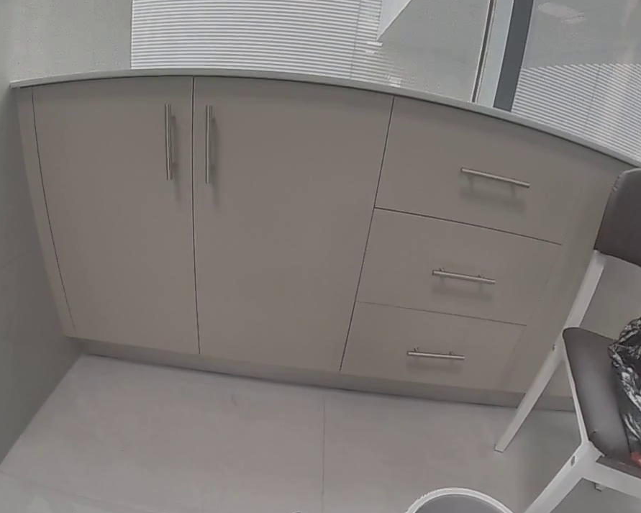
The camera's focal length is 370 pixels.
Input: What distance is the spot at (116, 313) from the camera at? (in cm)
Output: 87.0 centimetres.
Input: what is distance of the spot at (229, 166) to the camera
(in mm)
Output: 733 millimetres.
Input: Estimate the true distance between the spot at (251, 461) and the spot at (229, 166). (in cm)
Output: 65.4 centimetres.
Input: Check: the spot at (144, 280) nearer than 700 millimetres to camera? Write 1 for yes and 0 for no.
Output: 0
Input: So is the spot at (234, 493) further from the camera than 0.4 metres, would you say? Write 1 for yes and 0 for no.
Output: 1
